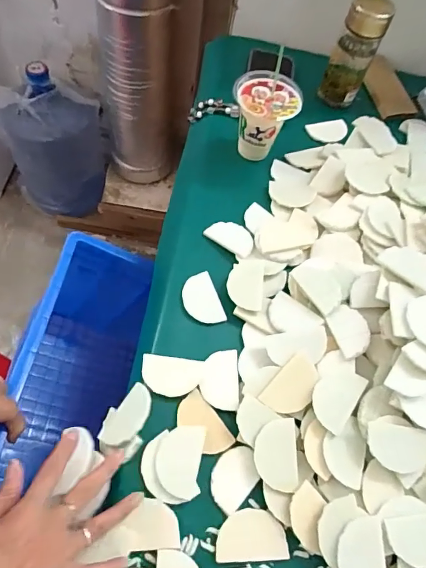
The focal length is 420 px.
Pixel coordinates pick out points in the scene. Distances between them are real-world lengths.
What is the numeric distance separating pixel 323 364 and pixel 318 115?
44.9 cm

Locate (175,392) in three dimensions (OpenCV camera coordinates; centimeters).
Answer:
(-4.1, 11.8, 46.3)

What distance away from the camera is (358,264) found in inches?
20.85

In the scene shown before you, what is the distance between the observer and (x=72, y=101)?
115.2 centimetres

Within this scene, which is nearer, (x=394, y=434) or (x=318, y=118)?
(x=394, y=434)

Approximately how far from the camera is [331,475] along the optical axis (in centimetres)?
41.9

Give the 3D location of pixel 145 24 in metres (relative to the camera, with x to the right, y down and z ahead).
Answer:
(-0.147, -0.571, 0.928)

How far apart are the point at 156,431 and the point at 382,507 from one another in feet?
0.761

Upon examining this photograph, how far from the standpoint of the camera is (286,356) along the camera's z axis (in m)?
0.467

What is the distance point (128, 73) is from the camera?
1.034 metres

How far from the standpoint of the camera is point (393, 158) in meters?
0.642

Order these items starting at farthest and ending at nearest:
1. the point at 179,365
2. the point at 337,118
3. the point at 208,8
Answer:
the point at 208,8
the point at 337,118
the point at 179,365

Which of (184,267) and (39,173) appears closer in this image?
(184,267)

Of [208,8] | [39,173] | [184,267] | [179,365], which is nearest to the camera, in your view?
[179,365]

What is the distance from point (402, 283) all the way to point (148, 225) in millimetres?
1044

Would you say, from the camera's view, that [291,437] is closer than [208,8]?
Yes

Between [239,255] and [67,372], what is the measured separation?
0.405 metres

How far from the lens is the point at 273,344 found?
48.1 cm

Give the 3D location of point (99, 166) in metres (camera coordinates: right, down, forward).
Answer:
(-0.379, -0.391, 1.408)

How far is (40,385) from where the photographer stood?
718 mm

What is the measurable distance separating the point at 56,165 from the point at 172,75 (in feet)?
1.488

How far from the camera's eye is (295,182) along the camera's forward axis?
62.0cm

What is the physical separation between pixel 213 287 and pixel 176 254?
6.8 cm
